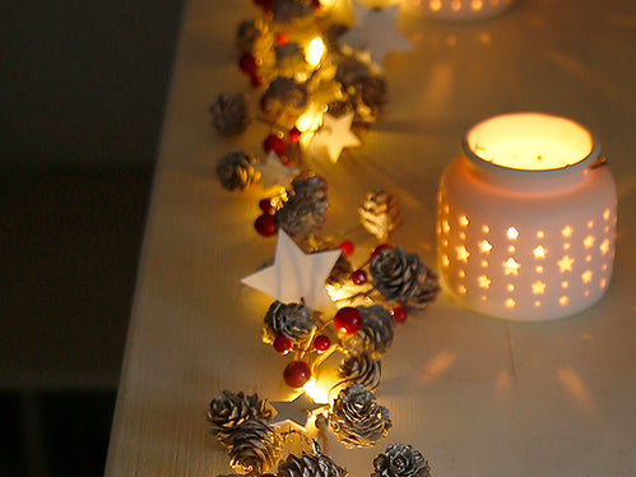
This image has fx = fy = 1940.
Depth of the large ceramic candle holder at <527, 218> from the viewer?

Approximately 108.4 centimetres.

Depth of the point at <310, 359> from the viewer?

Approximately 108.4 centimetres.

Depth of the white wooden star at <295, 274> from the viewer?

Approximately 112.1 centimetres.

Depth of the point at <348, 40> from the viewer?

Approximately 142.3 centimetres.

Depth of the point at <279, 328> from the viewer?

Approximately 107.8 centimetres.

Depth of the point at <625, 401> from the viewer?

Approximately 105.2 centimetres.

